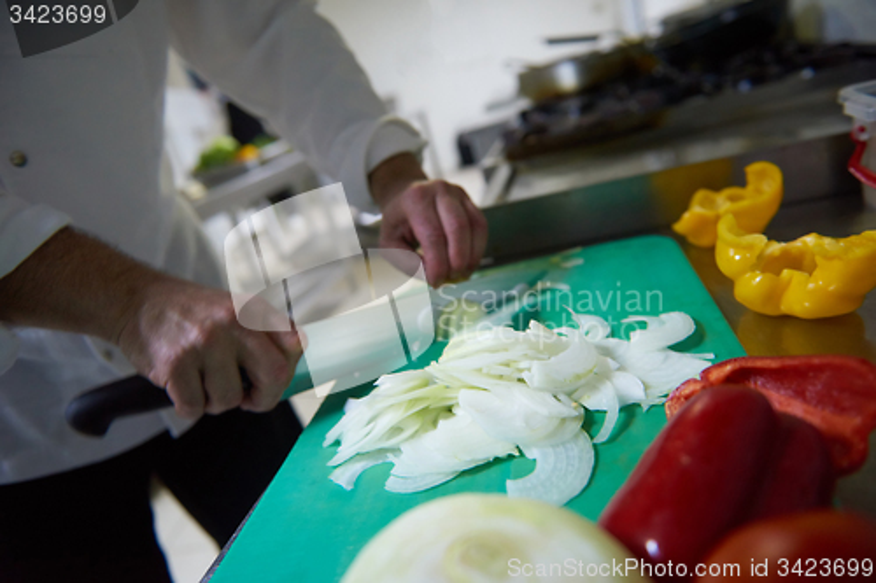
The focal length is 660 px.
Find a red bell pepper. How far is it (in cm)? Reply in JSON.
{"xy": [715, 478], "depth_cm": 23.8}
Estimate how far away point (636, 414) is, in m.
0.37
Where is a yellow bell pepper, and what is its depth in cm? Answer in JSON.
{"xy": [734, 205], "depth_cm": 48.8}
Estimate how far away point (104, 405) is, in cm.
42.7
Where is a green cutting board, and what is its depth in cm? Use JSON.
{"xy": [354, 515], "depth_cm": 35.7}
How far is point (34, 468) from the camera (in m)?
0.51
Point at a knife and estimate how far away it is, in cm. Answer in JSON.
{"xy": [153, 396], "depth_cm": 42.9}
